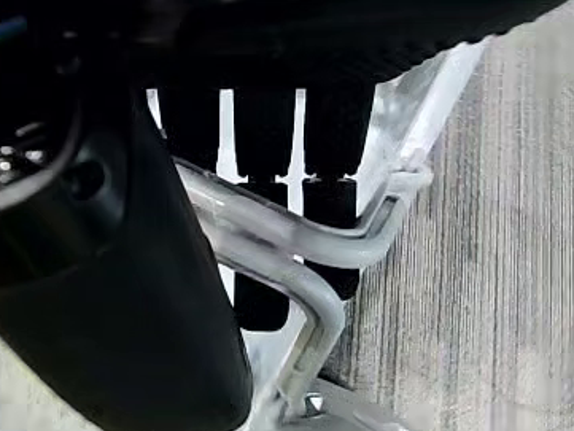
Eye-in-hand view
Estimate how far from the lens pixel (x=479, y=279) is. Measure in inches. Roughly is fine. 24
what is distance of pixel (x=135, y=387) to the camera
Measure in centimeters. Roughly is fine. 6
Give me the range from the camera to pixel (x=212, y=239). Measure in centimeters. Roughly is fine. 10
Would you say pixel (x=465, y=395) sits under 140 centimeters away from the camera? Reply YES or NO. YES
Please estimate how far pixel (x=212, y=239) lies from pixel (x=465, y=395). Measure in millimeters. 567
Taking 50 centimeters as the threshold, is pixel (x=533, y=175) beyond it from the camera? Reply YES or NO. YES
